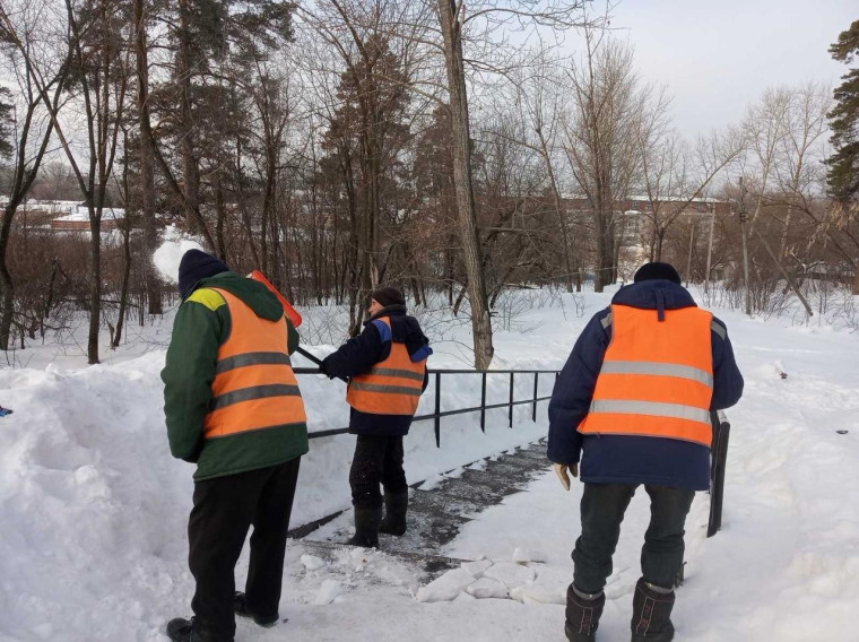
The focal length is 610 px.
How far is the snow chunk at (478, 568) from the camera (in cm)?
317.0
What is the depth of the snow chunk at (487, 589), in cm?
290.2
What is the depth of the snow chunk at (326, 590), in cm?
283.9
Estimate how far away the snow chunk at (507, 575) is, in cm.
310.9
